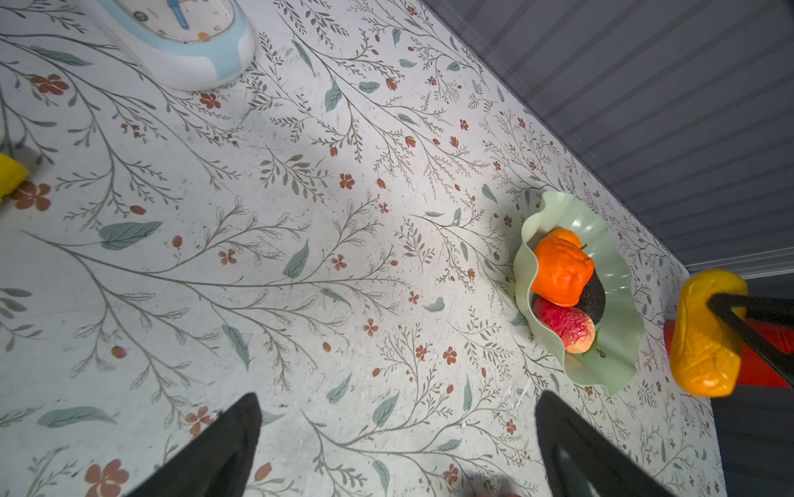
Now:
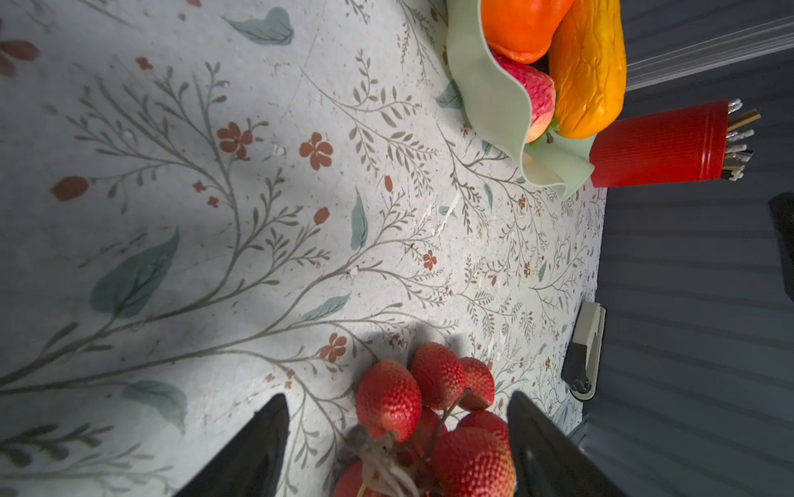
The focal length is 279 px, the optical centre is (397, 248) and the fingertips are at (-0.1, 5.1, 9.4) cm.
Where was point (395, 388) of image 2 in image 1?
out of view
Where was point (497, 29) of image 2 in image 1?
[543, 292]
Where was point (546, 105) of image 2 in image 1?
[583, 331]
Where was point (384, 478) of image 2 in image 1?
out of view
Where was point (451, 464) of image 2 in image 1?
out of view
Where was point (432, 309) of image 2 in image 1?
[514, 467]
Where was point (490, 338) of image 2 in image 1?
out of view
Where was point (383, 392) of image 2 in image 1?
out of view
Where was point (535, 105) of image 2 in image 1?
[574, 331]
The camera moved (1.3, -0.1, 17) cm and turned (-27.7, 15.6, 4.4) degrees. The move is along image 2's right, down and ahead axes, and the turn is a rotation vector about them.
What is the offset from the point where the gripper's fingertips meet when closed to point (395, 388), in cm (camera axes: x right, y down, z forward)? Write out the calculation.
In image 1: out of view, so can't triangulate
Depth ≈ 14.3 cm
Right of the camera ≈ -0.1 cm
Down from the camera ≈ 6.7 cm
Offset = (right, down, depth) - fingertips = (-0.1, 6.7, 14.3) - (-0.1, 5.1, 9.4) = (0.0, 1.6, 4.9) cm
Between the fingers? no
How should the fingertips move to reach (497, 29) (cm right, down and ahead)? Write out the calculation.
In image 1: (543, 292)
Lens distortion: small, but non-square pixels can throw off triangulation
Depth ≈ 17.5 cm
Right of the camera ≈ 6.3 cm
Down from the camera ≈ -12.9 cm
Offset = (right, down, depth) - fingertips = (6.3, -12.9, 17.5) - (-0.1, 5.1, 9.4) = (6.4, -18.0, 8.1) cm
Between the fingers? no
